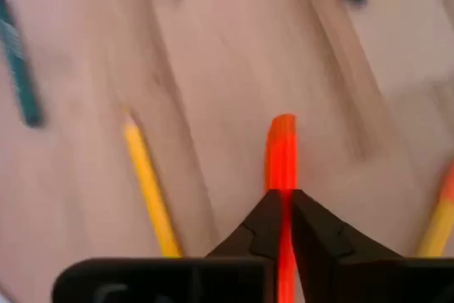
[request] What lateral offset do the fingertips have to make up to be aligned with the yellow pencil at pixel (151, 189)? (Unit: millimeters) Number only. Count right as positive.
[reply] -65
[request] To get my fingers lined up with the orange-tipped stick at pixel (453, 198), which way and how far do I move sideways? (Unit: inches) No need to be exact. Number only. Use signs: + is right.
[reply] 3
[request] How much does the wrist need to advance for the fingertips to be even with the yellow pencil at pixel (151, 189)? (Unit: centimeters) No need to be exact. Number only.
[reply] 2
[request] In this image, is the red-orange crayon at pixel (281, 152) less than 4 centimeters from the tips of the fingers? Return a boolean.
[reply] true
